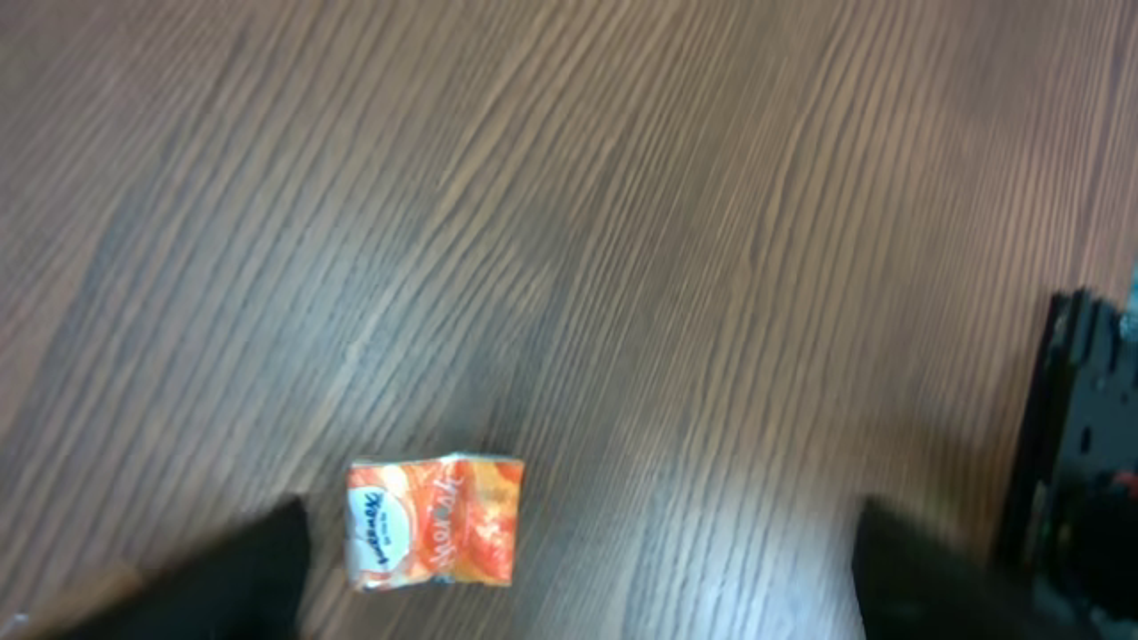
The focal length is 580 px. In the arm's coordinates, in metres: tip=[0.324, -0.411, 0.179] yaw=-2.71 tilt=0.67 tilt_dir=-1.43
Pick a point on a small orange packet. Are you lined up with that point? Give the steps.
Small orange packet: pixel (432, 507)
Spot straight below the gripper: (487, 464)
Offset right in the image ≈ -0.021 m
Offset up in the image ≈ -0.017 m
Image right, in the arm's axes = (cos(yaw), sin(yaw)) = (cos(-2.71), sin(-2.71)) = (-0.908, -0.418)
Image up, in the arm's axes = (-sin(yaw), cos(yaw)) = (0.418, -0.908)
Move = offset right × image right + offset up × image up = -0.021 × (-0.908, -0.418) + (-0.017) × (0.418, -0.908) = (0.012, 0.024) m
Goal = tip + move = (0.324, -0.411) + (0.012, 0.024) = (0.336, -0.387) m
Length of the move = √(0.012² + 0.024²) = 0.027 m
Lined up (within 0.02 m)? 0.027 ≥ 0.02, so no
